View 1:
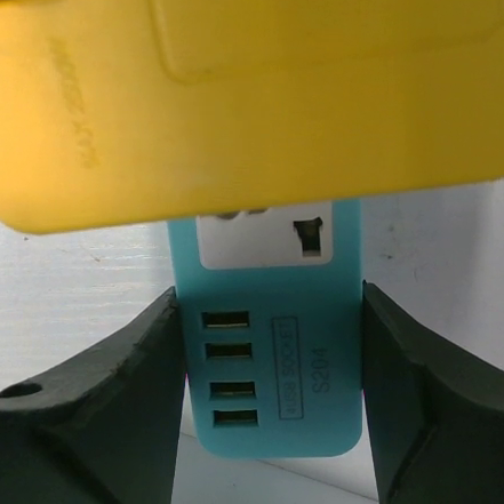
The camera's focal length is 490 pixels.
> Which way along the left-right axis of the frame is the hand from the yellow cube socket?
right
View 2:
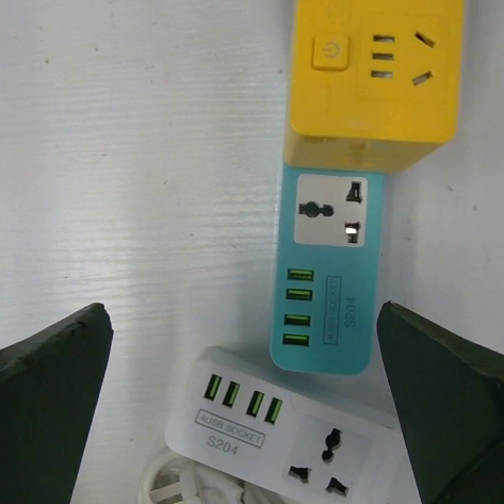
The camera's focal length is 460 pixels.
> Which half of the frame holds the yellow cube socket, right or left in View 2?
right
